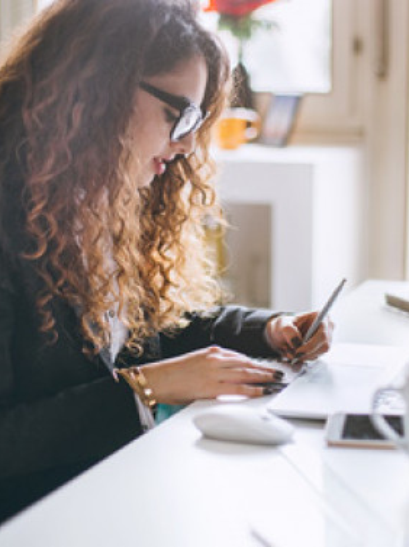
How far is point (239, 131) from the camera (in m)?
2.62
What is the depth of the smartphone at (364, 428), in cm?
107.0
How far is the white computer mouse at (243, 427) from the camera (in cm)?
105.3
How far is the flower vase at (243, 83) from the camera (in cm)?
277.3
